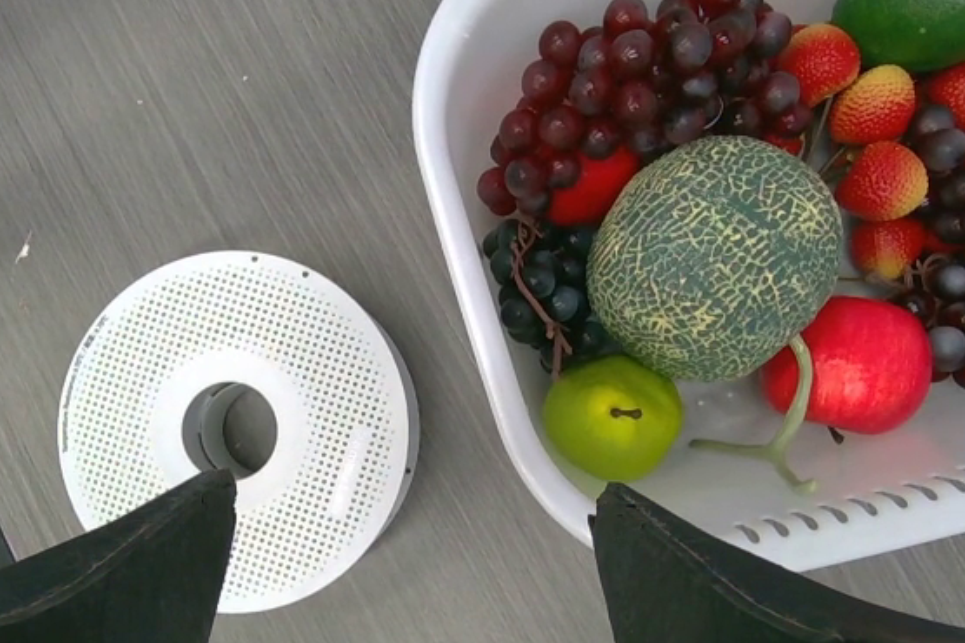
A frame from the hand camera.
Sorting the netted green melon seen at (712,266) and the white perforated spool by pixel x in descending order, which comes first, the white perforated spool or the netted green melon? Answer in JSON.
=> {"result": "the netted green melon"}
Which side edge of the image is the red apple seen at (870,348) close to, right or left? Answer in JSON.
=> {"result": "right"}
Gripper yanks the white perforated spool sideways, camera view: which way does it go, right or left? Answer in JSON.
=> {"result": "right"}
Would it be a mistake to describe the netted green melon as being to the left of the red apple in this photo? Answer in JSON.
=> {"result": "no"}
